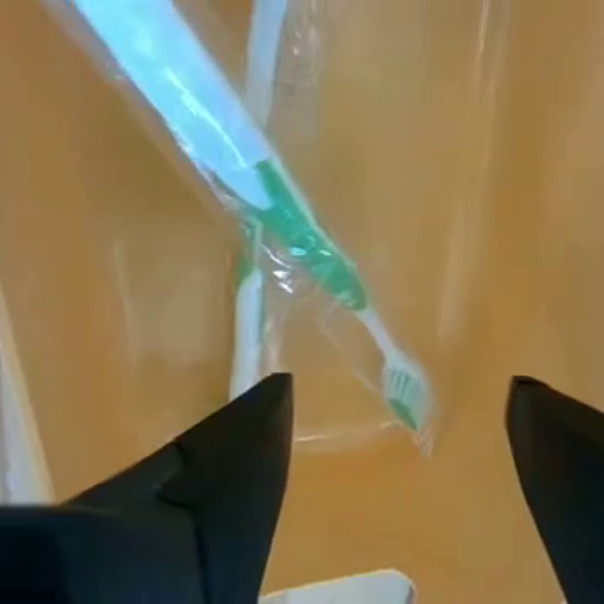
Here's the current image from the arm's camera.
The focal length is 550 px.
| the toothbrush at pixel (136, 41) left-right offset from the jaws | Left by 2.5 inches |
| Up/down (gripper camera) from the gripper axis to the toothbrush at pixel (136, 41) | Up |
